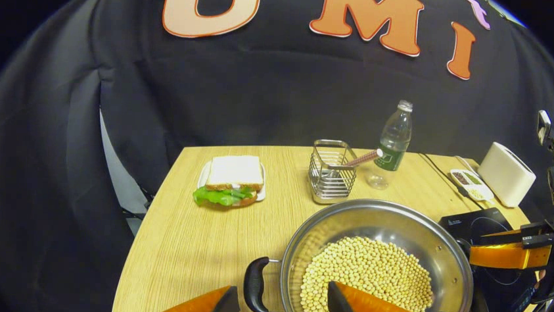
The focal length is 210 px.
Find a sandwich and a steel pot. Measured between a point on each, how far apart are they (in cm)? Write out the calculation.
Sandwich: at (234, 183), depth ≈ 34.0 cm
Steel pot: at (380, 220), depth ≈ 29.9 cm
Gap across the image ≈ 24.1 cm
Depth gap = 34.0 - 29.9 = 4.1 cm
Total distance = √(gap across the image² + depth gap²) = √(24.1² + 4.1²) = 24.4 cm
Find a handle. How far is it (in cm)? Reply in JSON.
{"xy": [254, 280], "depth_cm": 18.3}
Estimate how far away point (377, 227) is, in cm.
30.6
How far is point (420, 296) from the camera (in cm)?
21.3
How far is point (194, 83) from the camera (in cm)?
48.8
